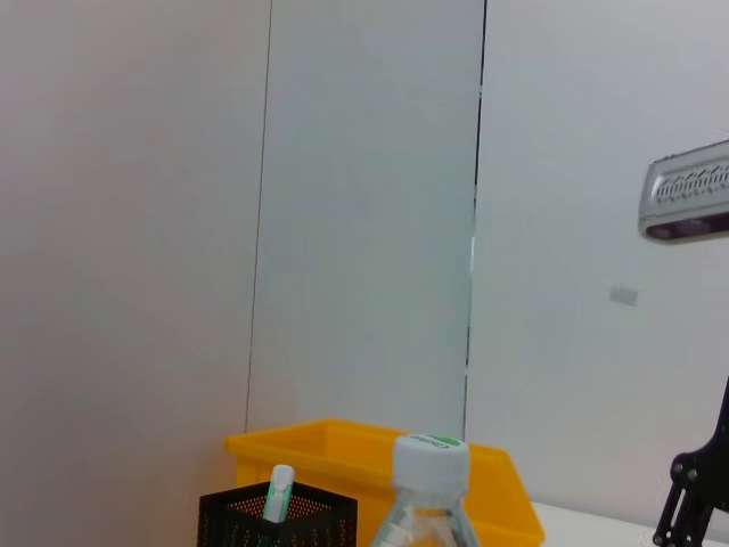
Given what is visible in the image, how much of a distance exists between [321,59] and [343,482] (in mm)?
411

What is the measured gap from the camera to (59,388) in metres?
0.468

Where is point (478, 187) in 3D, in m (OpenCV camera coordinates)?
(0.169, -0.123, 0.959)

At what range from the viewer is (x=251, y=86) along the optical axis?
0.609 metres

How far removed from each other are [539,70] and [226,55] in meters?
0.491

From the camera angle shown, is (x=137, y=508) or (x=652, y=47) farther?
(x=652, y=47)

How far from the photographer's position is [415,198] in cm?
83.6

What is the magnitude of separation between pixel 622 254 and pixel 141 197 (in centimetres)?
58.7

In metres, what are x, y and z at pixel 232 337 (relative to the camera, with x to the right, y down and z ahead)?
(-0.107, 0.053, 0.598)

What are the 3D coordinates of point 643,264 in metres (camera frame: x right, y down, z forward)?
(0.342, -0.014, 0.836)

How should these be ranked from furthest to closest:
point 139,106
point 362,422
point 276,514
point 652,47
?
1. point 652,47
2. point 362,422
3. point 139,106
4. point 276,514

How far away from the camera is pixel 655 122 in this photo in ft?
2.744

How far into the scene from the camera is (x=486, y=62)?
963mm

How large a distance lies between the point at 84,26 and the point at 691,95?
669 mm

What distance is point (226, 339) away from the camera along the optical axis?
1.940 feet

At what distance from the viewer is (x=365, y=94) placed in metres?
0.749

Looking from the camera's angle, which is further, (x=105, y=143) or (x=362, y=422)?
(x=362, y=422)

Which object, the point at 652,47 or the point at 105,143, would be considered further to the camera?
the point at 652,47

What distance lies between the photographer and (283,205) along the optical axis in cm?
64.6

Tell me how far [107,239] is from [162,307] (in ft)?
0.229

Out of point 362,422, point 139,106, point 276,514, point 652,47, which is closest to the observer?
point 276,514

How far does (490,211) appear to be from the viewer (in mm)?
948

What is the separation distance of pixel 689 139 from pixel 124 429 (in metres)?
0.689
